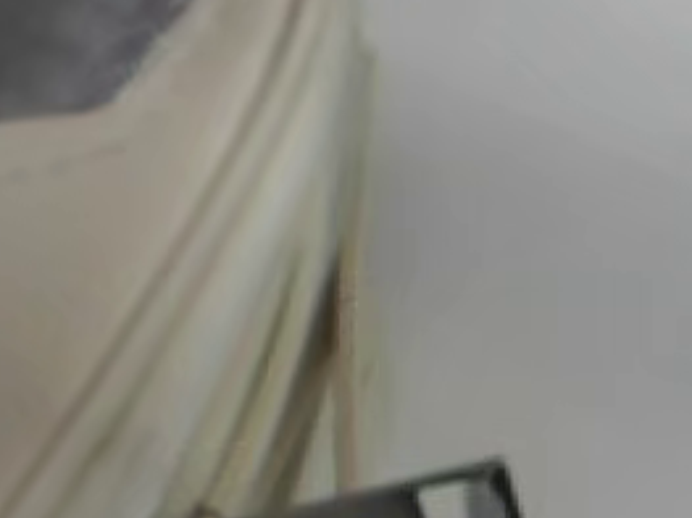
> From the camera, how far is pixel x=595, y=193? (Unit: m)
Maybe 0.286 m.
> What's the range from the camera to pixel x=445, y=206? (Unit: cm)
29.1 cm.
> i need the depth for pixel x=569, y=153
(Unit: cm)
29.1 cm or so.
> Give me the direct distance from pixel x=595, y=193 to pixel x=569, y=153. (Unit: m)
Approximately 0.011 m.
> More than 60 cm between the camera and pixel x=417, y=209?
no
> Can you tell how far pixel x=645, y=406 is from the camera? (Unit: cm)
Estimated at 26.7 cm.
